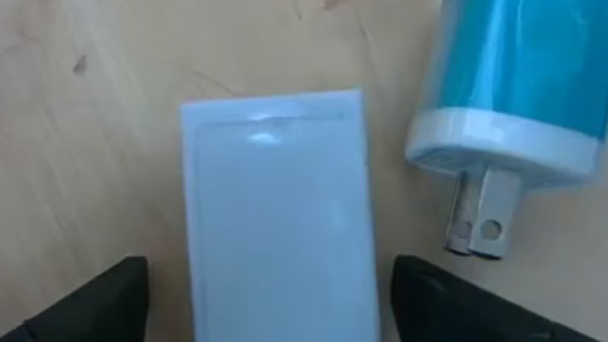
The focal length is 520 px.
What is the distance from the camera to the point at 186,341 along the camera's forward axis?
0.103 meters

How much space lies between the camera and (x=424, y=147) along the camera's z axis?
9.8 centimetres

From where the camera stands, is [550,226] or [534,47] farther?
[550,226]

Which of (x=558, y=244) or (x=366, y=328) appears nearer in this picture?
(x=366, y=328)

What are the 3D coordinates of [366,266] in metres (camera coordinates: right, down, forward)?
(0.011, 0.017, 0.095)

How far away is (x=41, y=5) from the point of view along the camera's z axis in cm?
10.3

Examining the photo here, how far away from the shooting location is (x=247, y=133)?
0.093 metres

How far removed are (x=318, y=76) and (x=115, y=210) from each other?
50 millimetres

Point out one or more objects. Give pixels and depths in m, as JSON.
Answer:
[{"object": "white rectangular block", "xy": [281, 254], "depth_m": 0.093}, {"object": "teal-and-white plug adapter", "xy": [520, 60], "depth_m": 0.090}]

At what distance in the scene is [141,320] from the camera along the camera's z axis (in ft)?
0.303

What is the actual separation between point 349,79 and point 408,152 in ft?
0.068

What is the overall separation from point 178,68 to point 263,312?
5.2cm

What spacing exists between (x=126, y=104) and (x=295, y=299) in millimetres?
52

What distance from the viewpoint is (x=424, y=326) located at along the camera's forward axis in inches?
3.74

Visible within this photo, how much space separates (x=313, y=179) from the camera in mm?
94

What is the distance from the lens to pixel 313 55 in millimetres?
112

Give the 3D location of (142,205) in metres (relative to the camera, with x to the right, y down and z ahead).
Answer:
(-0.033, 0.007, 0.103)
